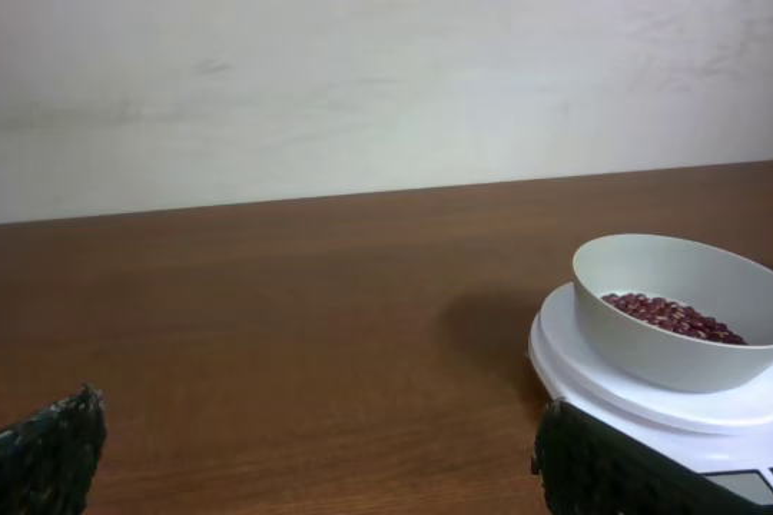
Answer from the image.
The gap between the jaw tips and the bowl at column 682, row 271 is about 13 inches.
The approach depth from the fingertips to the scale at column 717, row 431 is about 5 inches.
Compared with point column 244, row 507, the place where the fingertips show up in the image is higher.
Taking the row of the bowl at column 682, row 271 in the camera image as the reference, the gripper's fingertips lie below it.
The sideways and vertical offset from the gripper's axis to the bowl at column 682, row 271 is 10 inches right and 3 inches down.
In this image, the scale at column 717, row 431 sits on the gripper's right.
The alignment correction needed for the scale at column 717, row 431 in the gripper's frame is 8 inches right and 5 inches down.
